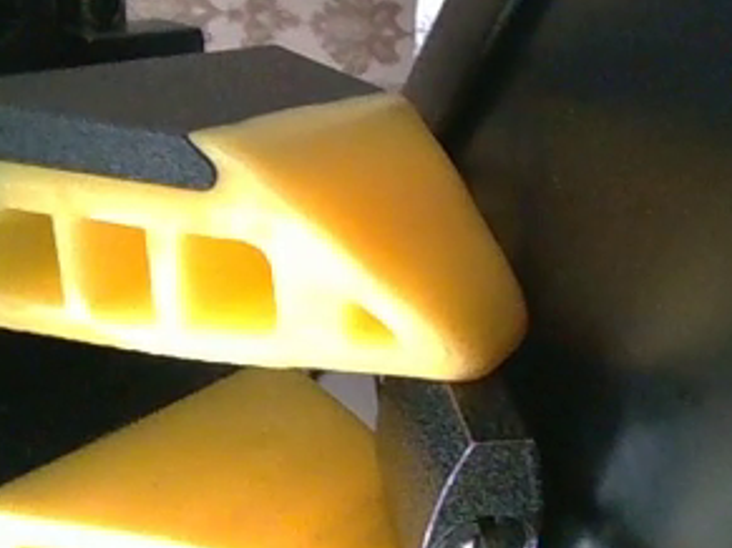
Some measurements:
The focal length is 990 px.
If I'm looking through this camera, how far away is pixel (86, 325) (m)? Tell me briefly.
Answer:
Its depth is about 0.117 metres.
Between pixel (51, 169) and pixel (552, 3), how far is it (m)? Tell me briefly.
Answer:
Estimated: 0.056 metres.
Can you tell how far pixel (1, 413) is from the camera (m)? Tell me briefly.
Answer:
It's roughly 0.154 metres from the lens.
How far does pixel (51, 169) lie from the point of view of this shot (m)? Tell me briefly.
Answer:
Pixel (51, 169) sits about 0.110 metres away.
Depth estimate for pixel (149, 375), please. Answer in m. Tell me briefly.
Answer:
Close to 0.163 metres.
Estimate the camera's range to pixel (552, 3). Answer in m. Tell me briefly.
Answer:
Somewhere near 0.105 metres.
